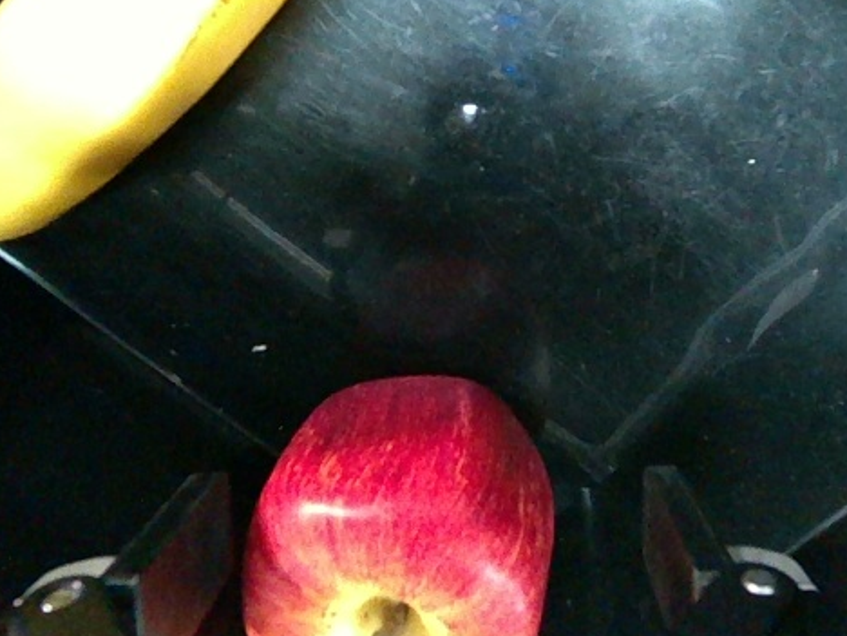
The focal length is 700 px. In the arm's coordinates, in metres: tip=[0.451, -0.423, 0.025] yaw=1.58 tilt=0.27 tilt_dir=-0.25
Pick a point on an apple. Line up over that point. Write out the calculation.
Apple: at (400, 520)
Spot straight below the gripper: (441, 485)
Gap right in the image ≈ -0.004 m
Gap up in the image ≈ 0.012 m (as if seen from straight overhead; perspective puts the point's pixel below the landing spot)
Image right, in the arm's axes = (cos(yaw), sin(yaw)) = (cos(1.58), sin(1.58)) = (-0.009, 1.000)
Image up, in the arm's axes = (-sin(yaw), cos(yaw)) = (-1.000, -0.009)
Move = gap right × image right + gap up × image up = -0.004 × (-0.009, 1.000) + 0.012 × (-1.000, -0.009) = (-0.012, -0.004) m
Target = tip + move = (0.451, -0.423) + (-0.012, -0.004) = (0.439, -0.427) m
Distance to move = √((-0.012)² + (-0.004)²) = 0.013 m
Lined up to begin with (within 0.02 m)? 0.013 < 0.02, so yes
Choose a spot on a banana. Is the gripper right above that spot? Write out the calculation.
Banana: at (134, 11)
Spot straight below the gripper: (441, 485)
Gap right in the image ≈ -0.051 m
Gap up in the image ≈ 0.107 m
Image right, in the arm's axes = (cos(yaw), sin(yaw)) = (cos(1.58), sin(1.58)) = (-0.009, 1.000)
Image up, in the arm's axes = (-sin(yaw), cos(yaw)) = (-1.000, -0.009)
Move = gap right × image right + gap up × image up = -0.051 × (-0.009, 1.000) + 0.107 × (-1.000, -0.009) = (-0.107, -0.052) m
Target = tip + move = (0.451, -0.423) + (-0.107, -0.052) = (0.344, -0.475) m
Distance to move = √((-0.107)² + (-0.052)²) = 0.119 m
Lined up (within 0.02 m)? 0.119 ≥ 0.02, so no
